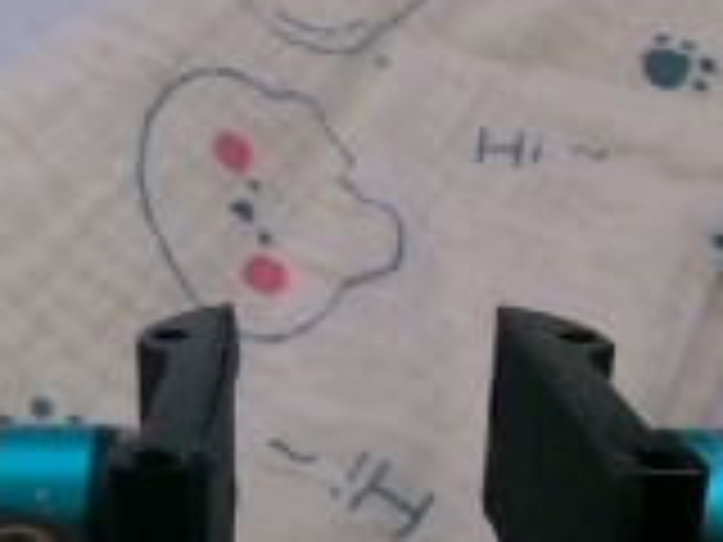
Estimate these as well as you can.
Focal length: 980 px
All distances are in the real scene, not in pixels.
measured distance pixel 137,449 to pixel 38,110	12.7 cm
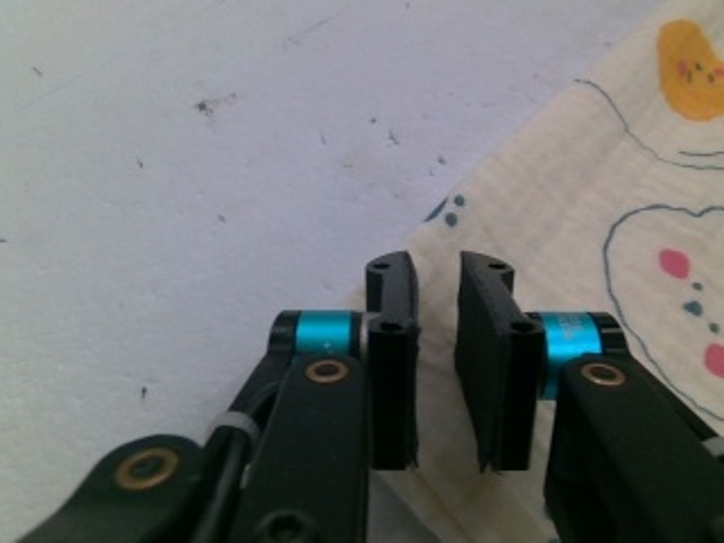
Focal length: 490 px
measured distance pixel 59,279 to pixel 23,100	7.0 cm
